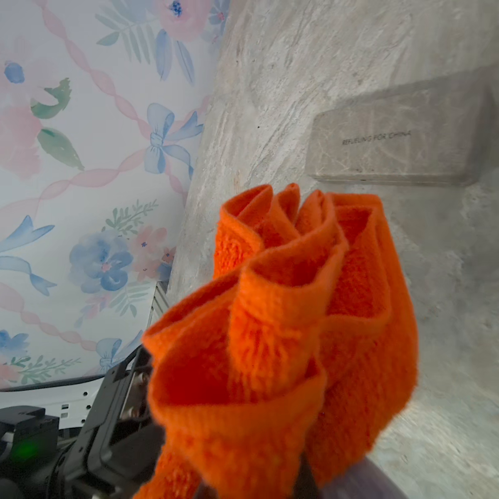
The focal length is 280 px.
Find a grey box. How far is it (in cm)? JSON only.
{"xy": [415, 136], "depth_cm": 22.6}
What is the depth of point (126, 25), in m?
0.549
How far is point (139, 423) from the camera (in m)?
0.142
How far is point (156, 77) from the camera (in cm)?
60.4
